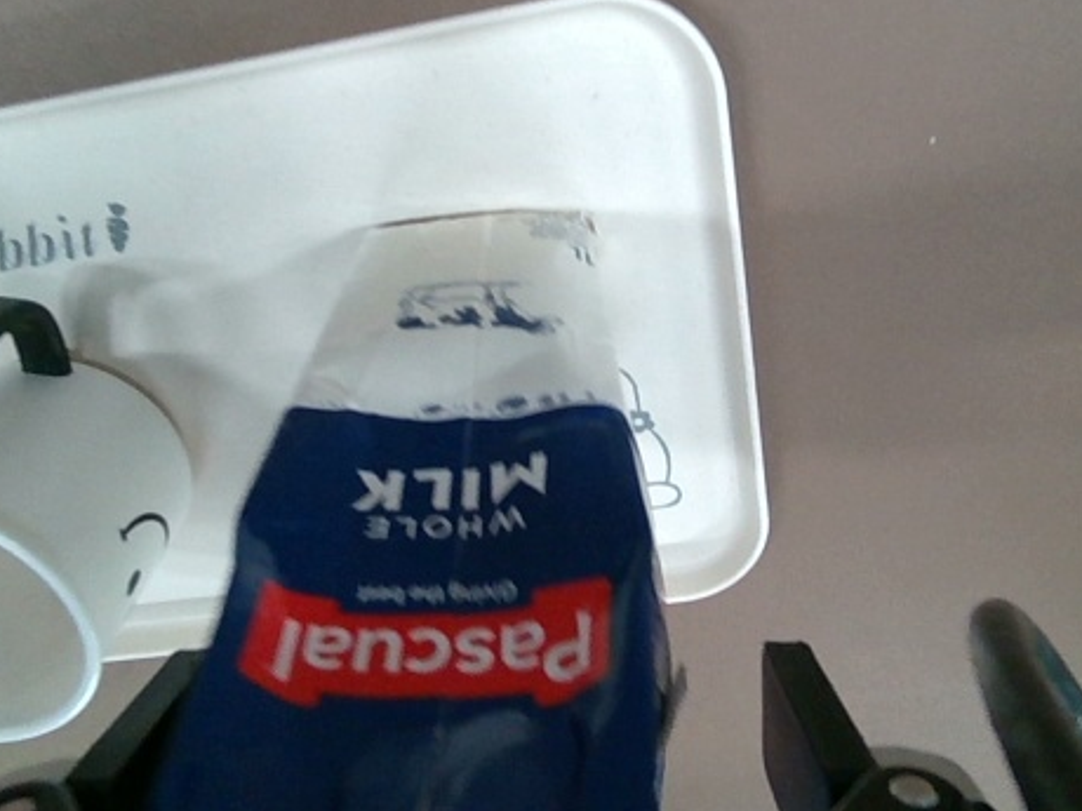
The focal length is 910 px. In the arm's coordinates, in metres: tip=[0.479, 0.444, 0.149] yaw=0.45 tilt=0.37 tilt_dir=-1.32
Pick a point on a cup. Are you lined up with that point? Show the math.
Cup: at (12, 525)
Going straight down, the gripper lands at: (549, 298)
Gap right in the image: about -0.140 m
Gap up in the image: about -0.031 m
Image right, in the arm's axes = (cos(yaw), sin(yaw)) = (cos(0.45), sin(0.45)) = (0.900, 0.435)
Image up, in the arm's axes = (-sin(yaw), cos(yaw)) = (-0.435, 0.900)
Move = gap right * image right + gap up * image up = -0.140 * (0.900, 0.435) + (-0.031) * (-0.435, 0.900) = (-0.113, -0.089) m
New position = tip + move = (0.479, 0.444) + (-0.113, -0.089) = (0.366, 0.355) m
Length of the move = sqrt((-0.113)^2 + (-0.089)^2) = 0.144 m
Lined up (within 0.02 m)? 0.144 >= 0.02, so no
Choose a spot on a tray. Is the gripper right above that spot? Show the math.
Tray: at (184, 212)
Going straight down, the gripper lands at: (549, 298)
Gap right in the image: about -0.113 m
Gap up in the image: about 0.030 m
Image right, in the arm's axes = (cos(yaw), sin(yaw)) = (cos(0.45), sin(0.45)) = (0.900, 0.435)
Image up, in the arm's axes = (-sin(yaw), cos(yaw)) = (-0.435, 0.900)
Move = gap right * image right + gap up * image up = -0.113 * (0.900, 0.435) + 0.030 * (-0.435, 0.900) = (-0.115, -0.022) m
New position = tip + move = (0.479, 0.444) + (-0.115, -0.022) = (0.364, 0.422) m
Length of the move = sqrt((-0.115)^2 + (-0.022)^2) = 0.117 m
Lined up (within 0.02 m)? 0.117 >= 0.02, so no
